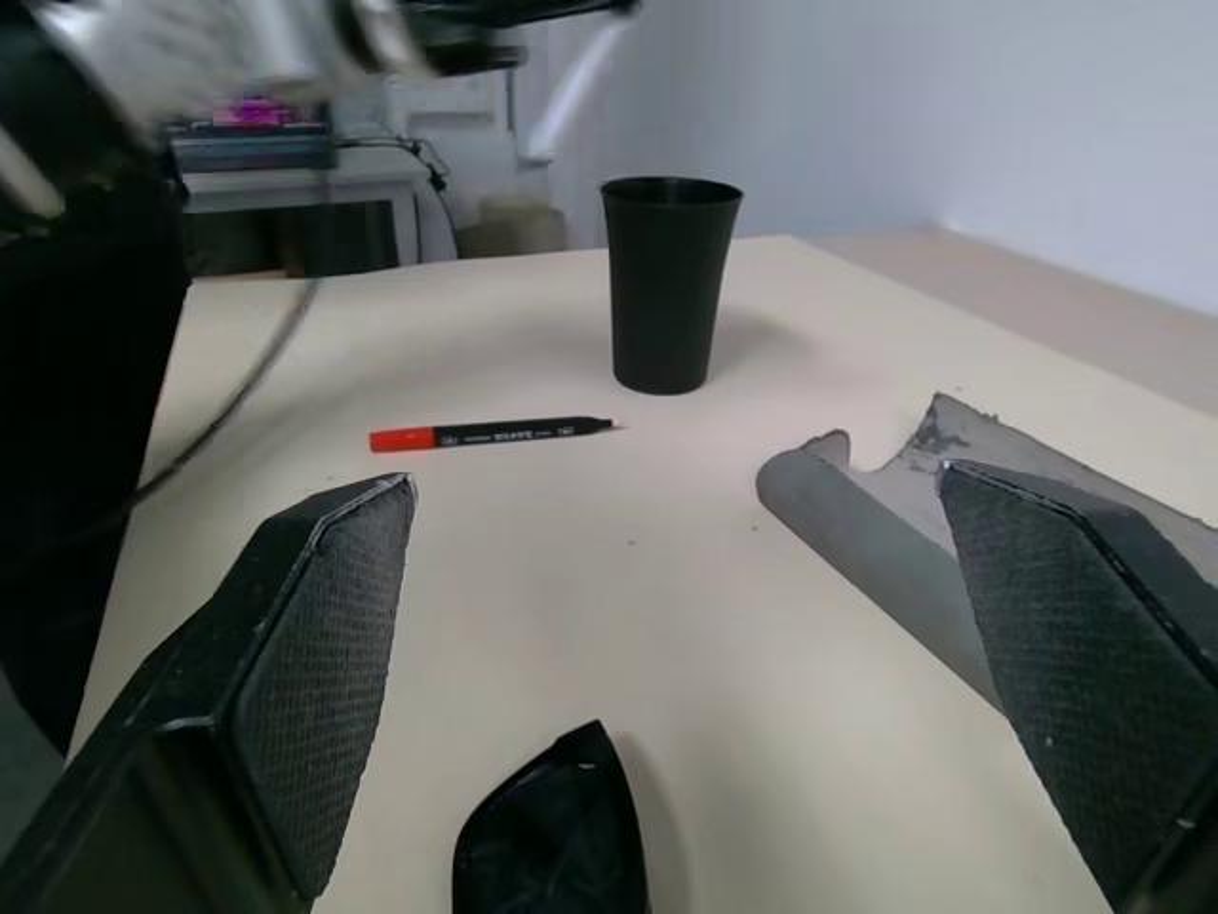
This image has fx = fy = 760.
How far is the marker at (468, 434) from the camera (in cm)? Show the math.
True size ~ 12.8 cm
Edge pixels: (370, 443), (612, 422)
Apparent size = sqrt((612 - 370)**2 + (443 - 422)**2) = 243 px
Depth = focal length * true size / apparent size = 760 * 12.8 / 243 = 40.0 cm
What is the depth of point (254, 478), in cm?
36.7
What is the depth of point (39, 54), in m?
0.257
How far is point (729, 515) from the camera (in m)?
0.346
